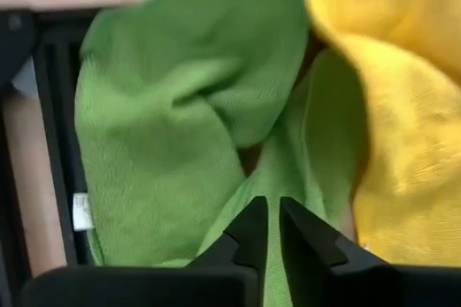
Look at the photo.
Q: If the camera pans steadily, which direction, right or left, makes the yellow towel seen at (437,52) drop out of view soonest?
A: left
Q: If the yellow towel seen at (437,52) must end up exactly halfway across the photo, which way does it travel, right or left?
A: left
